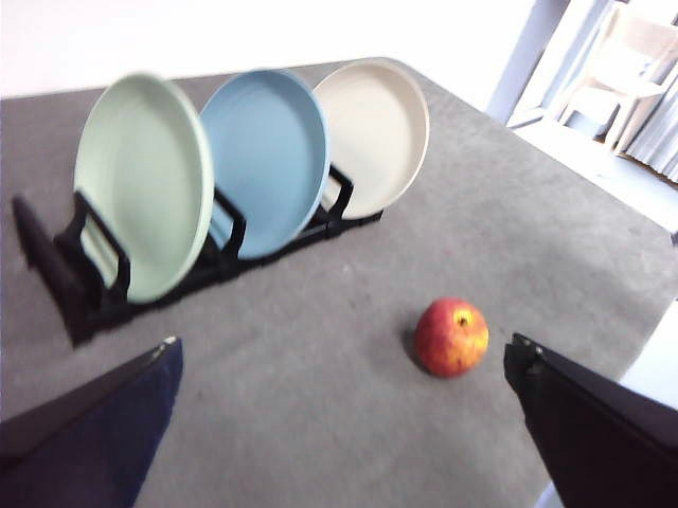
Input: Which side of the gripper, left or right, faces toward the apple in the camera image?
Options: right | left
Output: right
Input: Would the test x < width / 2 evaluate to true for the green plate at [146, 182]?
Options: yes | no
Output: yes
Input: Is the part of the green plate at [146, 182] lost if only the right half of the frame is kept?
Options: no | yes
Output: yes
